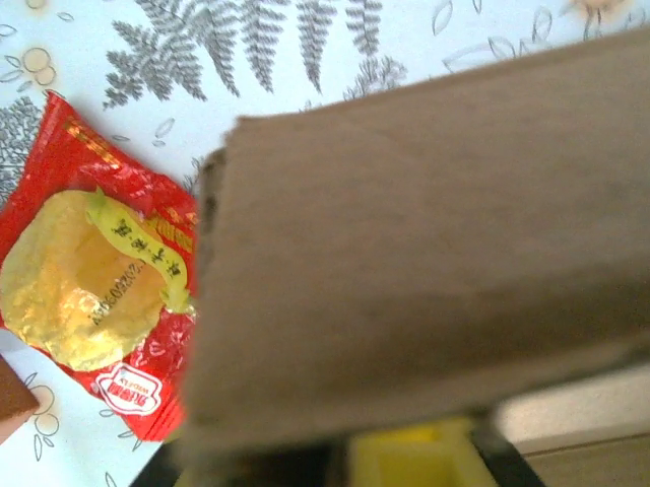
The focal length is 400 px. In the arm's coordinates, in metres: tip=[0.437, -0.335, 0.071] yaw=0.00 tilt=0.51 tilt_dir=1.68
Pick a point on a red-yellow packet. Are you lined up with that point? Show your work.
Red-yellow packet: pixel (98, 227)
Going straight down, the gripper lands at: (343, 346)
Error right in the image ≈ -0.084 m
Error up in the image ≈ 0.043 m
Image right, in the arm's axes = (cos(yaw), sin(yaw)) = (cos(0.00), sin(0.00)) = (1.000, 0.000)
Image up, in the arm's axes = (-sin(yaw), cos(yaw)) = (0.000, 1.000)
Move = error right × image right + error up × image up = -0.084 × (1.000, 0.000) + 0.043 × (0.000, 1.000) = (-0.084, 0.043) m
Target = tip + move = (0.437, -0.335) + (-0.084, 0.043) = (0.353, -0.292) m
Distance to move = √((-0.084)² + 0.043²) = 0.094 m
Lined up (within 0.02 m)? 0.094 ≥ 0.02, so no
